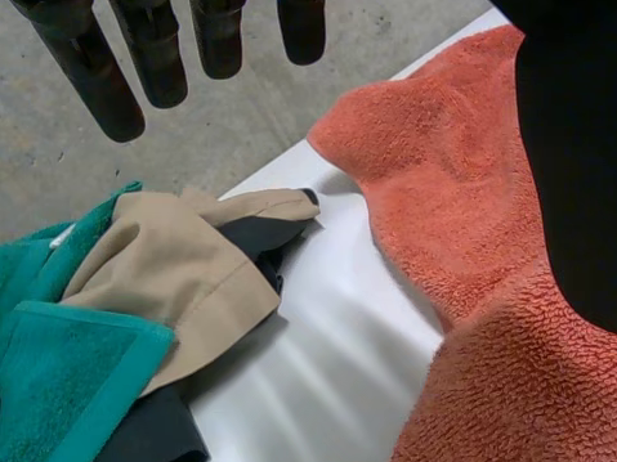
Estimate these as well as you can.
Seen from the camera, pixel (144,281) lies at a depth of 29 centimetres.
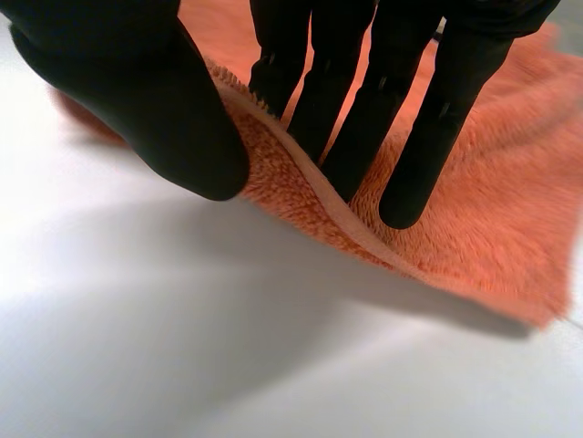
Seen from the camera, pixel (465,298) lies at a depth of 19 centimetres.
